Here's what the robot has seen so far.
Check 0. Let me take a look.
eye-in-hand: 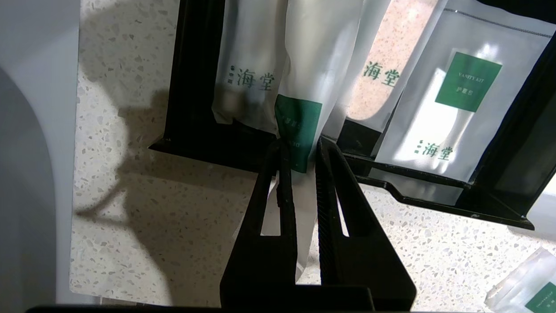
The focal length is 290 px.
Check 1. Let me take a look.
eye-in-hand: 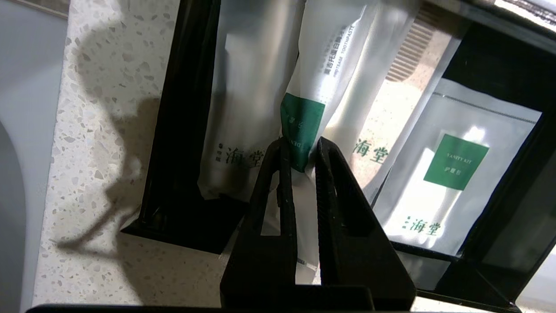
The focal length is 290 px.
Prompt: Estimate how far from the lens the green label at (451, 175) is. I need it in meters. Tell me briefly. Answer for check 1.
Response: Approximately 0.165 meters.

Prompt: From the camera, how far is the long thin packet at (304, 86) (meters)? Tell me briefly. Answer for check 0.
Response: Roughly 0.119 meters.

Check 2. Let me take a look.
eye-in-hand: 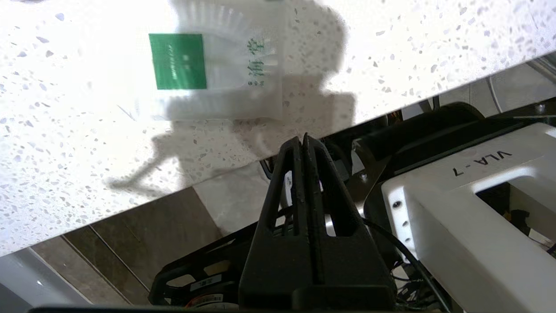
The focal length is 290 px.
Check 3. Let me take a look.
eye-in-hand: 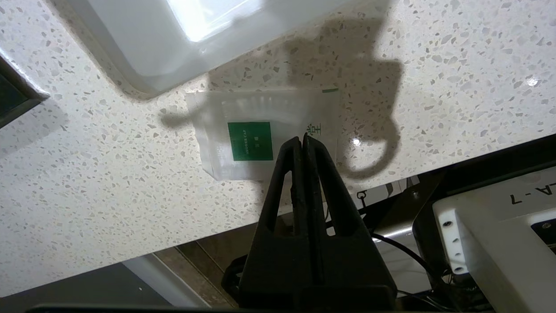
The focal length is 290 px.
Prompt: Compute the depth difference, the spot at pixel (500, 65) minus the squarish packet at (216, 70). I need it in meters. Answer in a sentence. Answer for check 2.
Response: That's about 0.026 meters.

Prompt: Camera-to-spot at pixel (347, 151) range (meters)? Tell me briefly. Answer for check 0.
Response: Roughly 0.184 meters.

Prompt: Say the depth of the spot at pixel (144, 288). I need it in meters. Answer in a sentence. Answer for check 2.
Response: It's roughly 0.704 meters from the lens.

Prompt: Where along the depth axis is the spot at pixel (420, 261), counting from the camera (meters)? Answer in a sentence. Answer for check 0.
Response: The camera is 0.234 meters from the spot at pixel (420, 261).

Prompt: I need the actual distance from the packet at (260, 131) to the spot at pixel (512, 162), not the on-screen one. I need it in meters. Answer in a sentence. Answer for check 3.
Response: My estimate is 0.324 meters.

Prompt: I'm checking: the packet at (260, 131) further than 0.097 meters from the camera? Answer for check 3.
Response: Yes.

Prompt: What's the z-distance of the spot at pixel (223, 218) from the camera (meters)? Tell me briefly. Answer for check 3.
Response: Roughly 0.251 meters from the viewpoint.

